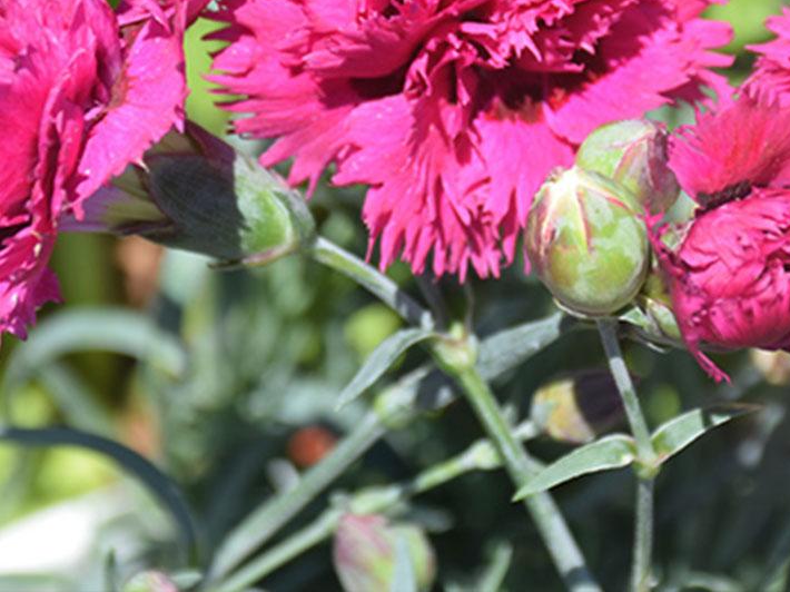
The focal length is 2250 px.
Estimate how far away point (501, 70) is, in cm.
18.8
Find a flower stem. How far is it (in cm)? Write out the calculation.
Pixel: (294, 497)
Edges: (207, 575), (383, 420)
Size in the image = √((383 − 207)² + (575 − 420)²) = 235 px
Real size ≈ 2.2 cm
Depth = focal length × real size ÷ size in the image = 2250 × 2.2 ÷ 235 = 21.1 cm
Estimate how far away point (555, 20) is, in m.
0.185
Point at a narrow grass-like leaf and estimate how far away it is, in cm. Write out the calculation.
Pixel: (582, 463)
Edges: (513, 496), (633, 442)
Size in the image = √((633 − 513)² + (496 − 442)²) = 132 px
Real size ≈ 1.1 cm
Depth = focal length × real size ÷ size in the image = 2250 × 1.1 ÷ 132 = 18.8 cm
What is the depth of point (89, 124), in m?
0.174
